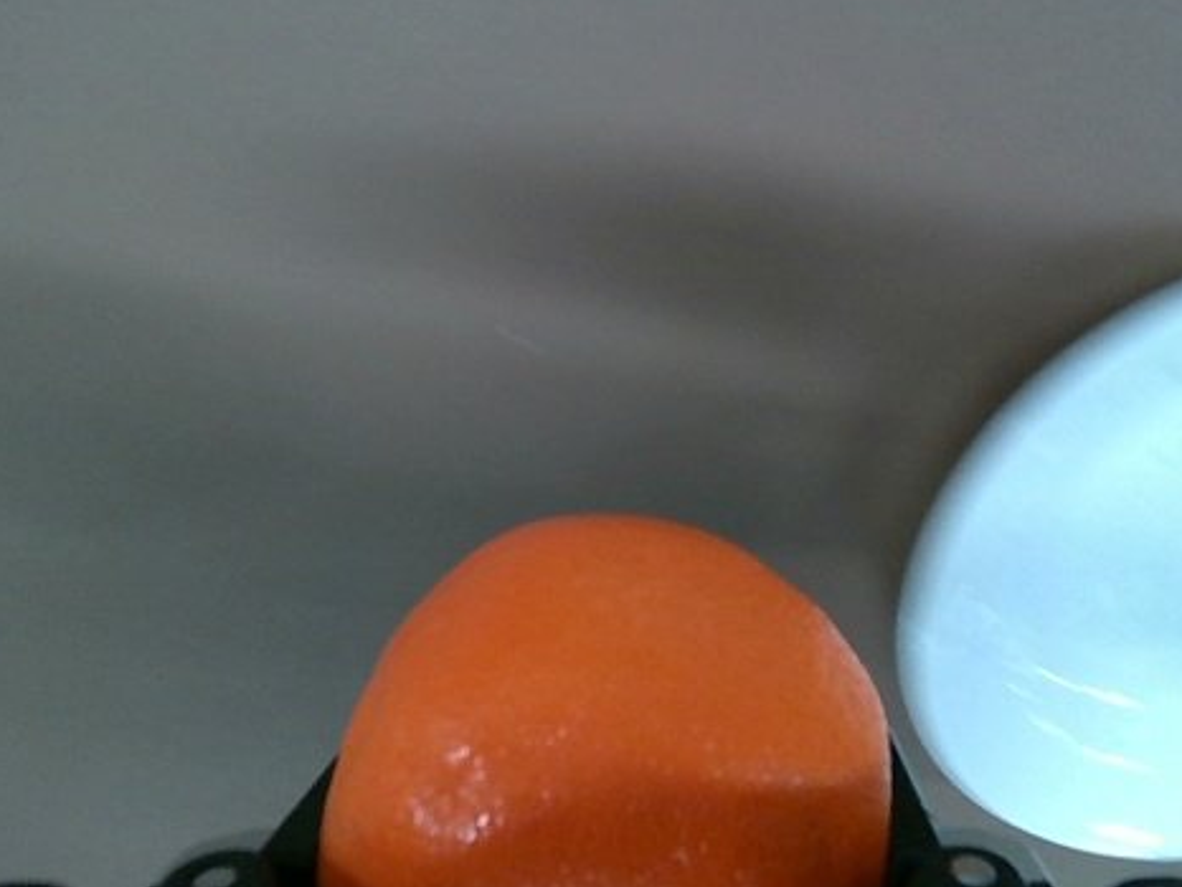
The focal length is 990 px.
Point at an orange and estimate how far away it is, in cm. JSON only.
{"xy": [612, 774], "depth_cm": 10.7}
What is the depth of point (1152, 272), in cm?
28.2
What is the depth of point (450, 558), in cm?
30.3
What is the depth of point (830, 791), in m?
0.114
